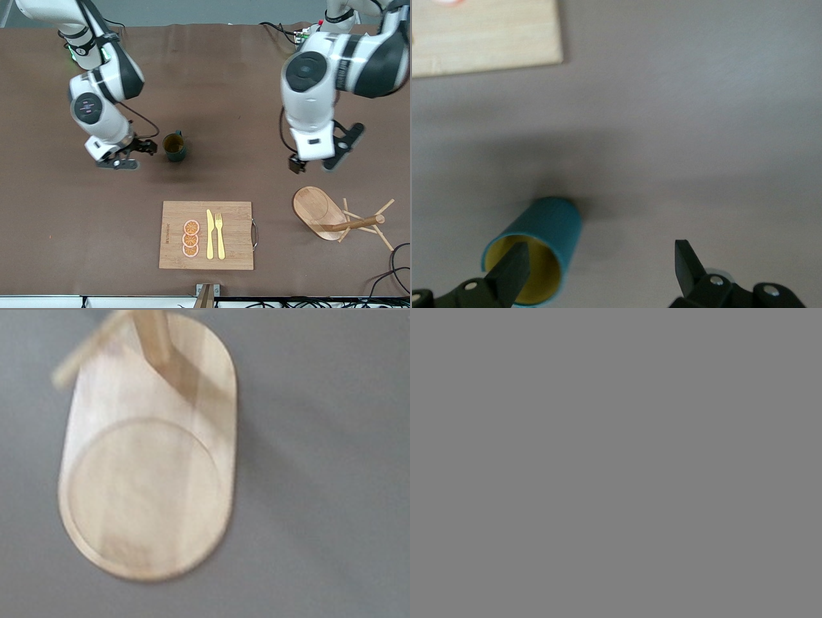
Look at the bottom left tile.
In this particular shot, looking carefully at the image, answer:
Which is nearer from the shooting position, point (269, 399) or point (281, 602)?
point (281, 602)

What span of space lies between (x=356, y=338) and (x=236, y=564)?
8.06 inches

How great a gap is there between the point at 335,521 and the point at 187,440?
129 millimetres

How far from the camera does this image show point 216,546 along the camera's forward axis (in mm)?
494

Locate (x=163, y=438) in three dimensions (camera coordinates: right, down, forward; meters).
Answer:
(-0.034, -0.020, 0.503)

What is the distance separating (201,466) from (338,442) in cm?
10.8

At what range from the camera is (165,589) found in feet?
1.600

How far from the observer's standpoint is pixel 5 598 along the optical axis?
0.487m

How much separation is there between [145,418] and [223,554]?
0.412 ft

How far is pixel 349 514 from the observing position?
499mm

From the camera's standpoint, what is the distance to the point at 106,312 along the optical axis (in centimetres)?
53.5

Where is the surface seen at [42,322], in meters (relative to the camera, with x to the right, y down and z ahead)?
(-0.142, -0.125, 0.534)

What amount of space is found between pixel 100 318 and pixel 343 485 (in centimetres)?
24.3

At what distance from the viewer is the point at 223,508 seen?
49.3 cm

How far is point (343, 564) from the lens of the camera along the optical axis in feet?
1.614

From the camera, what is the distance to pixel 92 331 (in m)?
0.531

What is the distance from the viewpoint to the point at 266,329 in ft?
1.739

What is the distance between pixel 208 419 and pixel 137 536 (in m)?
0.109

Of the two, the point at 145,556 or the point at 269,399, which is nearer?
the point at 145,556

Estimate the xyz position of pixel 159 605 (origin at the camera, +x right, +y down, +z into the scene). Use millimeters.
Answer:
(-36, 111, 485)
